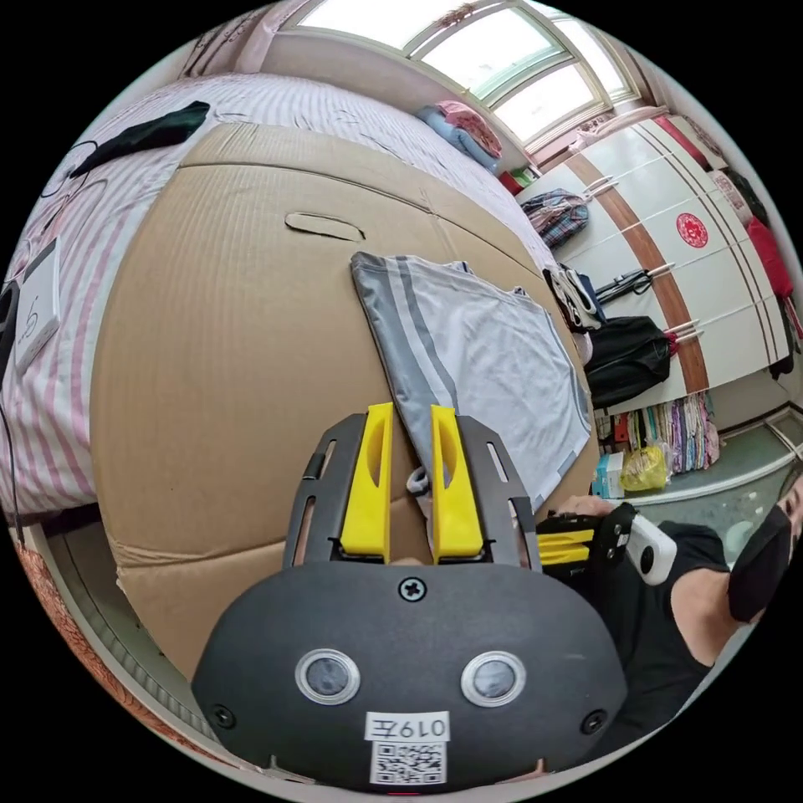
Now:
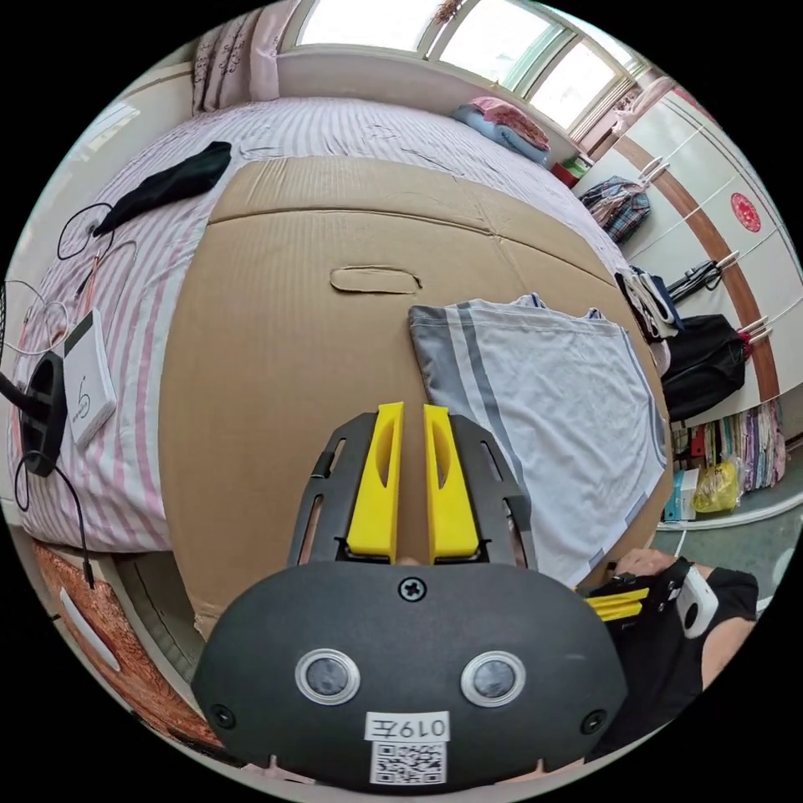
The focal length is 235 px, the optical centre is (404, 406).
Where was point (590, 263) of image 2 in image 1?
[521, 256]
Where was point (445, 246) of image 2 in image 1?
[389, 213]
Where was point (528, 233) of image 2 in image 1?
[465, 220]
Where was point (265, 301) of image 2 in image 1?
[222, 230]
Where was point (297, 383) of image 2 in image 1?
[244, 297]
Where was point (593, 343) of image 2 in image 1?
[517, 313]
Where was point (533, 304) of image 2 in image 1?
[463, 270]
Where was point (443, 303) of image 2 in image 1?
[383, 253]
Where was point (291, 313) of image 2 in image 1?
[245, 241]
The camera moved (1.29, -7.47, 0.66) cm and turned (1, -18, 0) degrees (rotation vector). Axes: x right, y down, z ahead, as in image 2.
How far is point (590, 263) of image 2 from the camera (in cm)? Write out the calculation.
In image 1: (521, 256)
Lens distortion: too large to triangulate
Estimated depth ~ 55.2 cm
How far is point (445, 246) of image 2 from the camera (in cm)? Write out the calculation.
In image 1: (389, 213)
Lens distortion: too large to triangulate
Estimated depth ~ 31.7 cm
